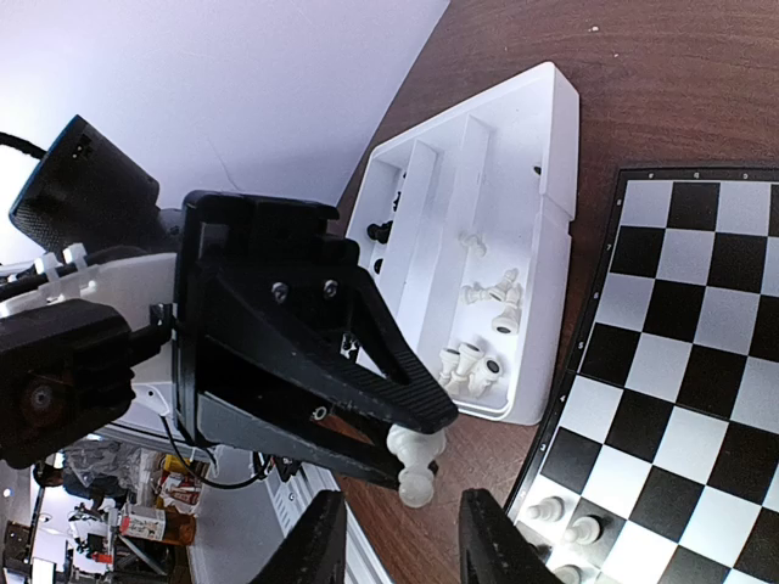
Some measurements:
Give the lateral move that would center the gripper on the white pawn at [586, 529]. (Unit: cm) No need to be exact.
right by 10 centimeters
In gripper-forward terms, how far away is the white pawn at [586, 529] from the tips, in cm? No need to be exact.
approximately 5 centimeters
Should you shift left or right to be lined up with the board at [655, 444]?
right
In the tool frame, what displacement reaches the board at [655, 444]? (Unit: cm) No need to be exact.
right by 13 centimeters, then down by 5 centimeters, then forward by 6 centimeters
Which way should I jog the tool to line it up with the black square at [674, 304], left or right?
right
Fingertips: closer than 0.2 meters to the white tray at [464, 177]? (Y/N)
N
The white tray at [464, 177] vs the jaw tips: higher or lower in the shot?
higher
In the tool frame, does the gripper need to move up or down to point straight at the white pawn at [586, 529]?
down
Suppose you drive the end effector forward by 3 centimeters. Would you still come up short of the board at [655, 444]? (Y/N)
Y
